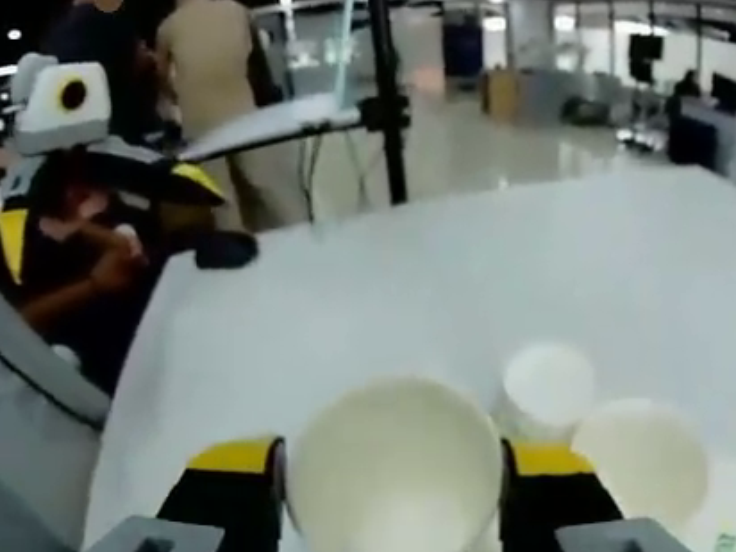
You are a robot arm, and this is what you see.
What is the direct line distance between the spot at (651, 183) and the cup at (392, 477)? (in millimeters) 811
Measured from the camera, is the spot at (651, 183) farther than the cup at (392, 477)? yes
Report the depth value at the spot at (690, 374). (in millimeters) 229
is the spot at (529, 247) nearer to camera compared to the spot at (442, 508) no
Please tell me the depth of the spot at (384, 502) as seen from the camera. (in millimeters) 89
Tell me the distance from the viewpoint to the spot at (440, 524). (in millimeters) 80
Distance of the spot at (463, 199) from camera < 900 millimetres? yes
